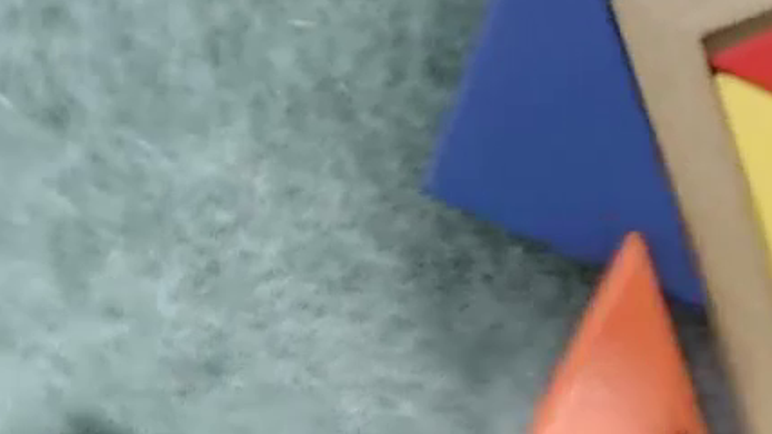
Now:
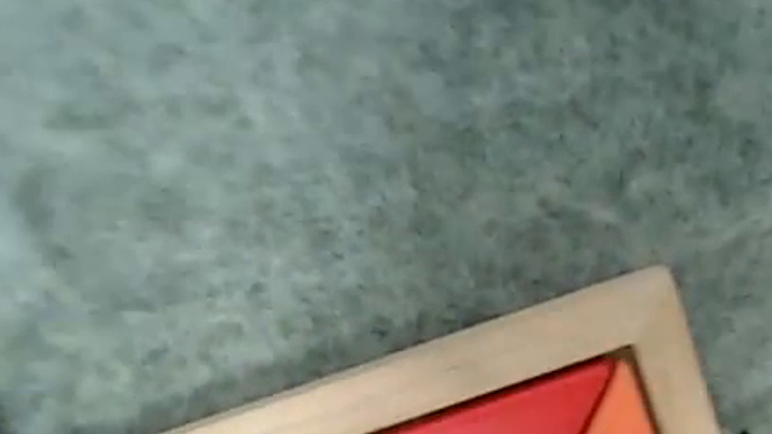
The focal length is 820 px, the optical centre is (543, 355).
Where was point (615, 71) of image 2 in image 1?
out of view
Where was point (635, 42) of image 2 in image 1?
out of view
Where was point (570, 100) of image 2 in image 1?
out of view
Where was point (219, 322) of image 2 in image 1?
out of view
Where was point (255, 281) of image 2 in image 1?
out of view
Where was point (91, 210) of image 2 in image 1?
out of view
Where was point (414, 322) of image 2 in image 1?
out of view
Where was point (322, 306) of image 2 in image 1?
out of view
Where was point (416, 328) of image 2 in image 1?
out of view
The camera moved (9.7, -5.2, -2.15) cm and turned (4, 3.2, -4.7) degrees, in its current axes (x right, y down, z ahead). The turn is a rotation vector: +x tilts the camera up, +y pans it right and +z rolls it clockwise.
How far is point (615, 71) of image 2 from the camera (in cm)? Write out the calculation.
In image 1: out of view, so can't triangulate
Depth by eye: about 11.2 cm
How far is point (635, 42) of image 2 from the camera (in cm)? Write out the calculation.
In image 1: out of view, so can't triangulate
Depth by eye: about 11.1 cm
